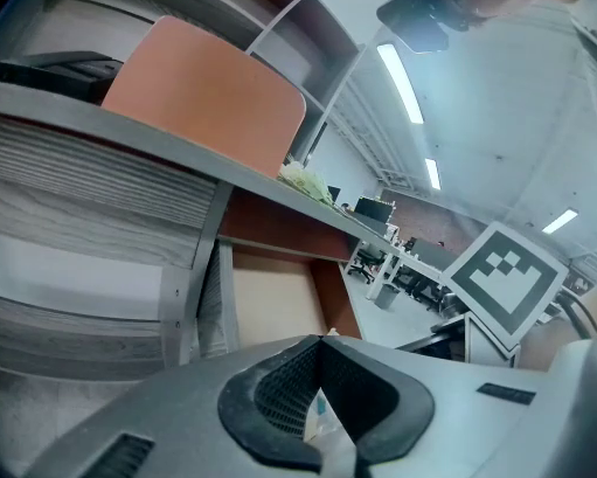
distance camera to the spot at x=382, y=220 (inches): 90.2
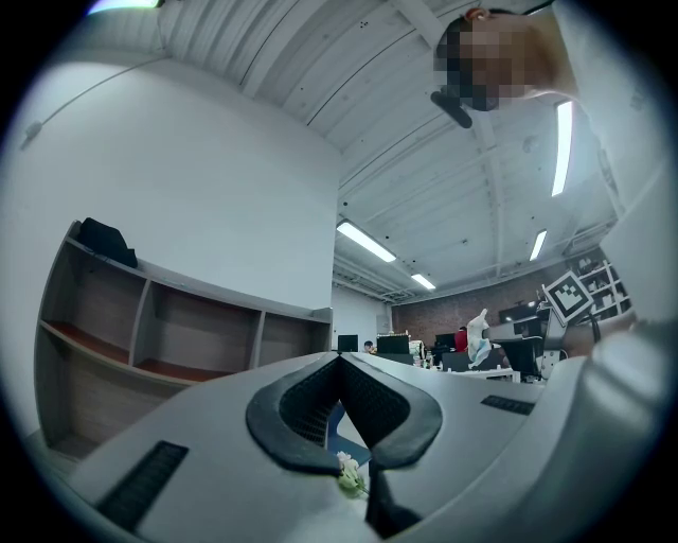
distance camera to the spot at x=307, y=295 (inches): 26.9
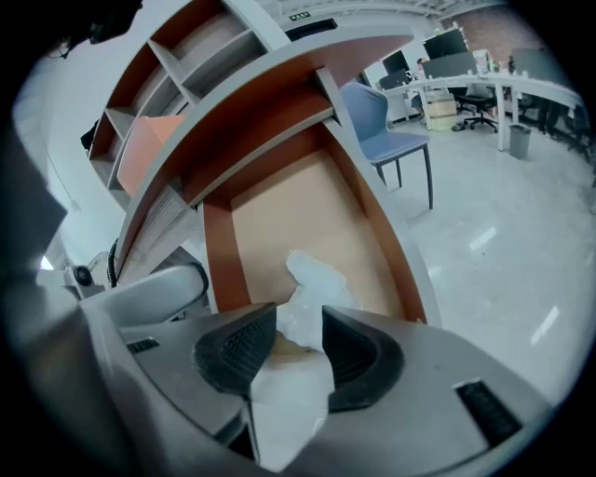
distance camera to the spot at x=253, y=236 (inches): 7.5
